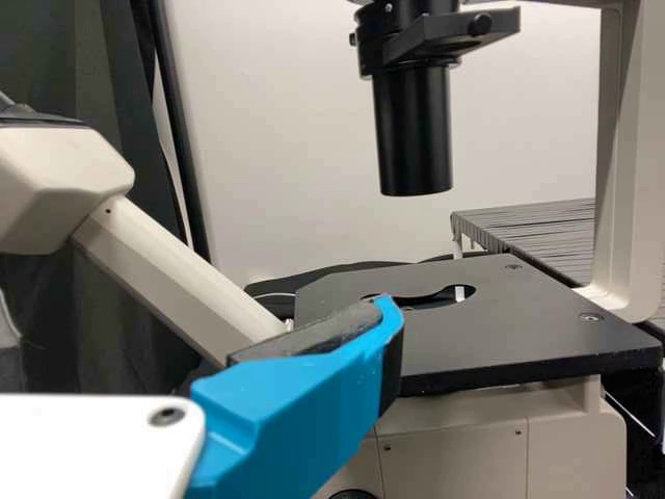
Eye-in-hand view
* **depth reading for pixel (490, 183):** 1076mm
* **pixel (344, 93) distance from pixel (281, 222):** 331mm
* **distance camera to pixel (281, 222):** 1117mm
